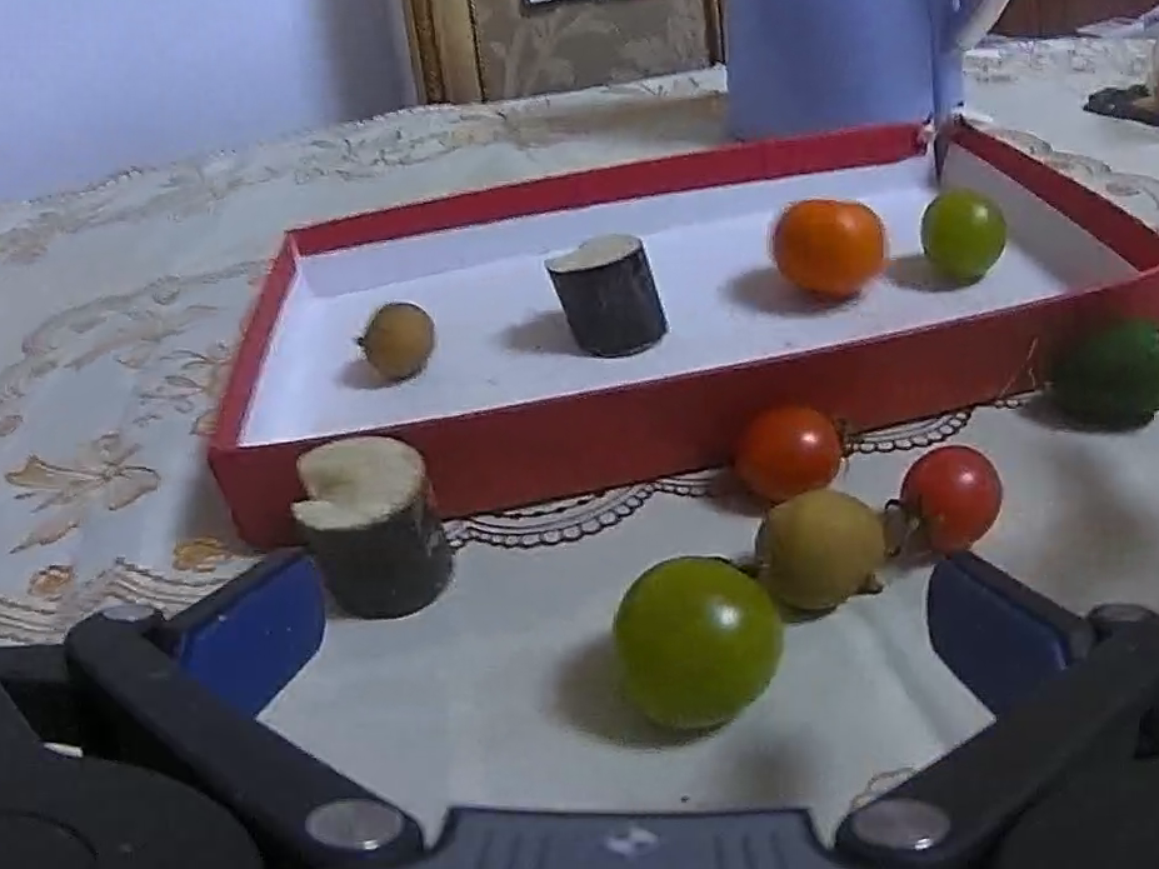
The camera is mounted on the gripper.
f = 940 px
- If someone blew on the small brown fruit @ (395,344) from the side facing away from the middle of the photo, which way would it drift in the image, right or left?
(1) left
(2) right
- 2
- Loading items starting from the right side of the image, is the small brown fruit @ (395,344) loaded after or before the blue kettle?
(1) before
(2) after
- 2
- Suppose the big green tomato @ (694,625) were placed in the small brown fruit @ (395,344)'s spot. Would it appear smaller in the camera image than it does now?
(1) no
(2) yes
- 2
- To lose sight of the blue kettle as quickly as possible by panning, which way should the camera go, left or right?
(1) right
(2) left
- 2
